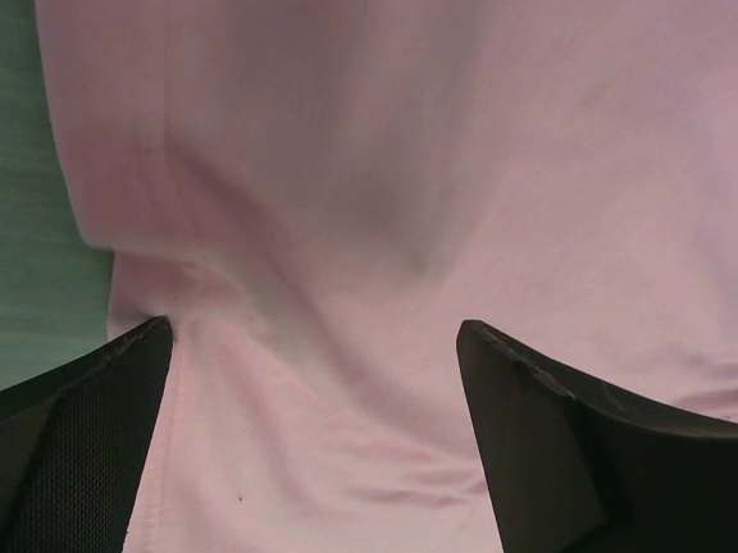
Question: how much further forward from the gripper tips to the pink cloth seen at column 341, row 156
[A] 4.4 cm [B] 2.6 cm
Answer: B

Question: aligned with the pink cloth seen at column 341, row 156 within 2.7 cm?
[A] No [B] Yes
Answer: A

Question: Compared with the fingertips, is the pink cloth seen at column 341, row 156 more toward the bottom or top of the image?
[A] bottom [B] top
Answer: B

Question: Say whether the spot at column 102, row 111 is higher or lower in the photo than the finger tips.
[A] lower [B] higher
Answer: B

